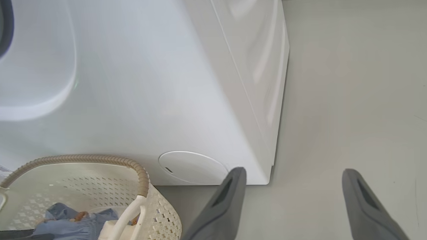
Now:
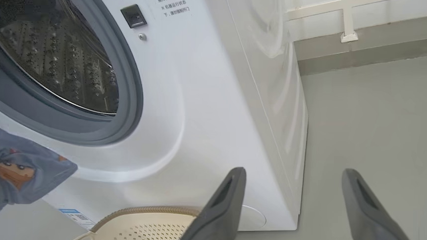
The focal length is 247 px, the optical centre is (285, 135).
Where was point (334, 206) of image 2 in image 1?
[316, 155]
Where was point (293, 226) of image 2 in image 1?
[264, 181]
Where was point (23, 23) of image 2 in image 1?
out of view
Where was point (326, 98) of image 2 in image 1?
[311, 27]
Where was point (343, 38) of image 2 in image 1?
out of view
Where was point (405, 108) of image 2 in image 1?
[407, 41]
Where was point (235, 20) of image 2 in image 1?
out of view
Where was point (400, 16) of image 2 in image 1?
out of view
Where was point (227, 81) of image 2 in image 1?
out of view
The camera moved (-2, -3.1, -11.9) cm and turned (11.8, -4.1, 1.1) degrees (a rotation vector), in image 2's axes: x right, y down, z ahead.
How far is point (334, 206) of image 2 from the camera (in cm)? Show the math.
Same point in image 1: (316, 155)
Lens distortion: small
With the camera's turn undone = (316, 155) rotated by (-11.8, 4.1, -1.1) degrees = (337, 208)
Shift in x = 337 − 334 = 3 px, too small to triangulate
Depth by eye ≈ 53.4 cm
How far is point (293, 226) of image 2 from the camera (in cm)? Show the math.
Same point in image 1: (264, 181)
Lens distortion: small
With the camera's turn undone = (264, 181) rotated by (-11.8, 4.1, -1.1) degrees = (282, 237)
Shift in x = 282 − 293 = -11 px
Pixels from centre = 282 − 285 = -3 px
Depth = (focal length × move right − pixels from centre × move ahead) / shift = (247 × (-2) − (-3) × (-11.9)) / (-11) = (-494 − 35.7) / (-11) = -529.7 / (-11) = 48.2 cm
